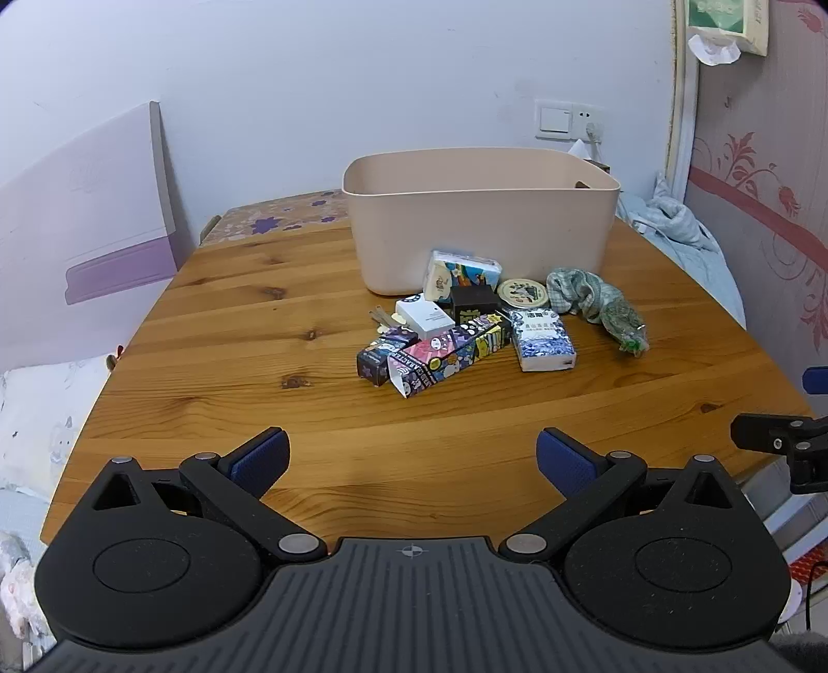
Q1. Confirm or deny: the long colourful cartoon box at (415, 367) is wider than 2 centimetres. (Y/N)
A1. Y.

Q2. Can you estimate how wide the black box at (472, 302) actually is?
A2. 4 centimetres.

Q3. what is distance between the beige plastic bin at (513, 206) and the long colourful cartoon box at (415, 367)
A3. 17 centimetres.

